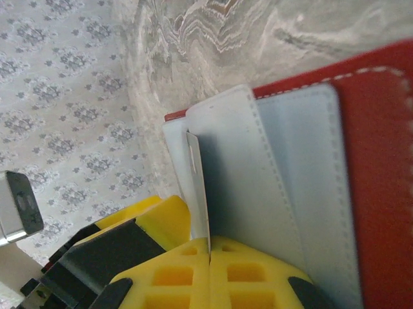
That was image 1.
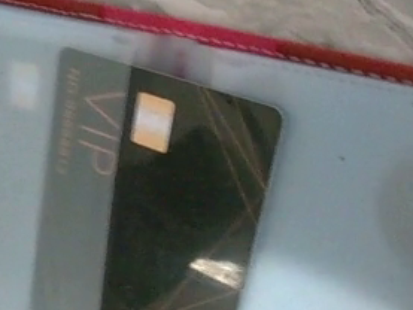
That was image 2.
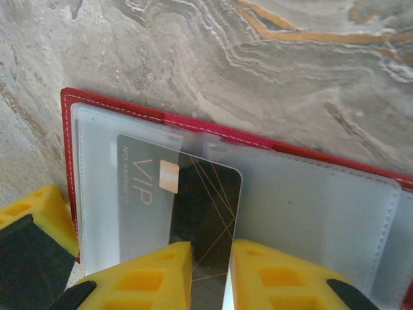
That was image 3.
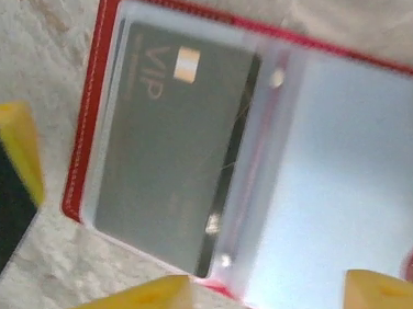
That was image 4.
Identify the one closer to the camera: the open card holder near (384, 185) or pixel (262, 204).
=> Pretty sure it's the open card holder near (384, 185).
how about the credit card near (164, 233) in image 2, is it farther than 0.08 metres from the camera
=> Yes.
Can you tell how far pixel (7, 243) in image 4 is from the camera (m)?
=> It's 0.153 metres away.
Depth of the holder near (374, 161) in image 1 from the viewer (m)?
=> Roughly 0.041 metres from the viewpoint.
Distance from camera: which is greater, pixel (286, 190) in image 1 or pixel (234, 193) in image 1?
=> It's pixel (234, 193) in image 1.
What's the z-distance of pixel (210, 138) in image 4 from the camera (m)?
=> I'd say 0.167 metres.
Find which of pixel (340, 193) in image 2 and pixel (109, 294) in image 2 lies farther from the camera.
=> My answer is pixel (109, 294) in image 2.
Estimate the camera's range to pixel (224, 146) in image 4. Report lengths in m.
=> Looks like 0.164 metres.
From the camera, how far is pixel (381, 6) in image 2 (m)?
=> The camera is 0.107 metres from pixel (381, 6) in image 2.
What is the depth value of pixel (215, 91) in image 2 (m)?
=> Around 0.120 metres.
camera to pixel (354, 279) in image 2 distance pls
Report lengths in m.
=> 0.114 metres or so.
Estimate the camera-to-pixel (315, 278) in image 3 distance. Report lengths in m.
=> 0.064 metres, roughly.
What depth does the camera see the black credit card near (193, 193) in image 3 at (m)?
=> It's 0.097 metres away.
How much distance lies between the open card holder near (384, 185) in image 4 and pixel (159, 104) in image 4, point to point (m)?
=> I'd say 0.091 metres.
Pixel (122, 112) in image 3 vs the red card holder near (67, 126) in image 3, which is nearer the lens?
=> Pixel (122, 112) in image 3 is closer.
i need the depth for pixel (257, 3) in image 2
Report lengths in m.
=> Roughly 0.118 metres.
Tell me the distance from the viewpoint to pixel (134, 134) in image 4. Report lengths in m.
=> Roughly 0.184 metres from the viewpoint.
